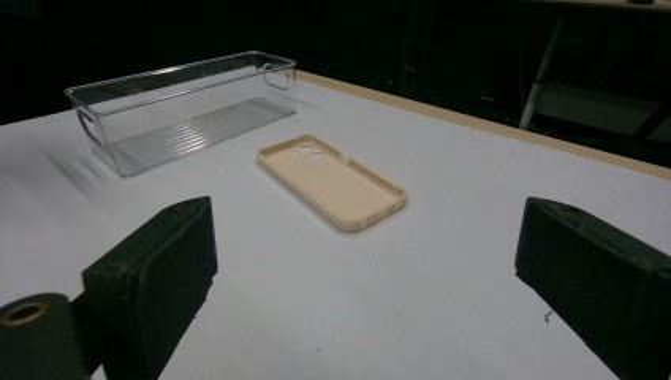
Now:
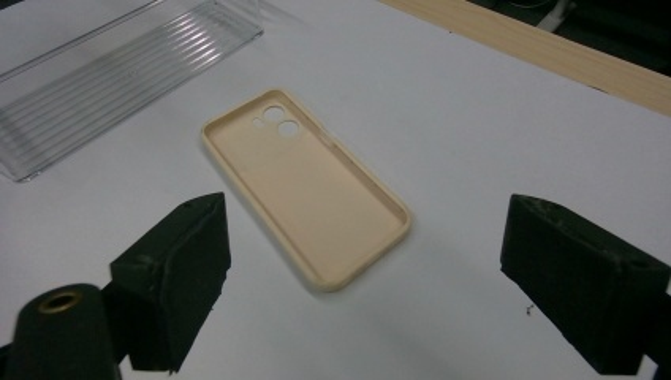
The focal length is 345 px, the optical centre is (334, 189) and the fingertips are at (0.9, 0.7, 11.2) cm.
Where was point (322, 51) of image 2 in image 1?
[338, 122]
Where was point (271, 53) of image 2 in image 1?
[302, 123]
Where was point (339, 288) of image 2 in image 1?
[355, 231]
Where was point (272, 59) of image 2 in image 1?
[304, 126]
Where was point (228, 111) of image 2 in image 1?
[275, 144]
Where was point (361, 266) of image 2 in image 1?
[372, 216]
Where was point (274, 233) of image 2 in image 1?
[308, 203]
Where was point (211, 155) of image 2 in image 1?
[262, 167]
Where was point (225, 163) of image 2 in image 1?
[274, 170]
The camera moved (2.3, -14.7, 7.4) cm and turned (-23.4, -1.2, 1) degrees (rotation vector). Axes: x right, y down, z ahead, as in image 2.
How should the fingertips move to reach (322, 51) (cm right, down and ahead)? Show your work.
In image 1: (338, 122)
Lens distortion: small
With the camera's turn undone = (338, 122) rotated by (23.4, 1.2, -1) degrees = (344, -47)
Shift in y = -47 - 51 = -98 px
Pixels from centre = -47 - 189 = -236 px
Depth = (focal length * move down - pixels from centre * move ahead) / shift = (345 * (-14.7) - (-236) * 7.4) / (-98) = (-5071.5 - (-1746.4)) / (-98) = -3325.1 / (-98) = 33.9 cm
Right of the camera = (x - centre x) * depth / focal length = (322 - 334) * 33.9 / 345 = -1.2 cm
Down from the camera = (y - centre y) * depth / focal length = (51 - 189) * 33.9 / 345 = -13.6 cm
From the fingertips = (right, down, depth) - fingertips = (-1.2, -13.6, 33.9) - (0.9, 0.7, 11.2) = (-2.1, -14.3, 22.7) cm
Between the fingers? no
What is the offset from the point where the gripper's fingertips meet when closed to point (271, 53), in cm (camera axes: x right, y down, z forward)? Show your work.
In image 1: (302, 123)
Lens distortion: small
With the camera's turn undone = (302, 123) rotated by (23.4, 1.2, -1) degrees = (301, -45)
Shift in y = -45 - 53 = -98 px
Pixels from centre = -45 - 189 = -234 px
Depth = (focal length * move down - pixels from centre * move ahead) / shift = (345 * (-14.7) - (-234) * 7.4) / (-98) = (-5071.5 - (-1731.6)) / (-98) = -3339.9 / (-98) = 34.1 cm
Right of the camera: about -6.3 cm
Down from the camera: about -13.6 cm
From the fingertips = (right, down, depth) - fingertips = (-6.3, -13.6, 34.1) - (0.9, 0.7, 11.2) = (-7.2, -14.3, 22.9) cm
Between the fingers? no
